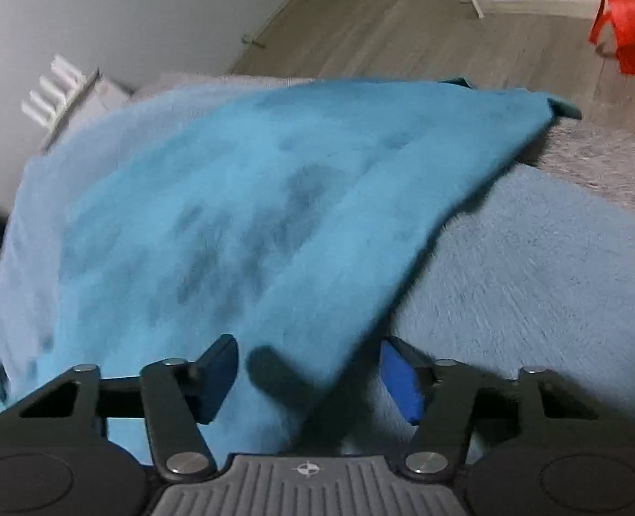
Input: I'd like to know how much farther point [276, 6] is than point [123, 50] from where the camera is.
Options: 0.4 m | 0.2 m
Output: 0.4 m
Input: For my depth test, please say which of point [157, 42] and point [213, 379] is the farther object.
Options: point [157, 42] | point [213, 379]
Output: point [157, 42]
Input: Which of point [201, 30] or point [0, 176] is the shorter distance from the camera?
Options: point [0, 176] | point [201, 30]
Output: point [0, 176]
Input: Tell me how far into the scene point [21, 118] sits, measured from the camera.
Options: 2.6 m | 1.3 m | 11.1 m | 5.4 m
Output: 1.3 m
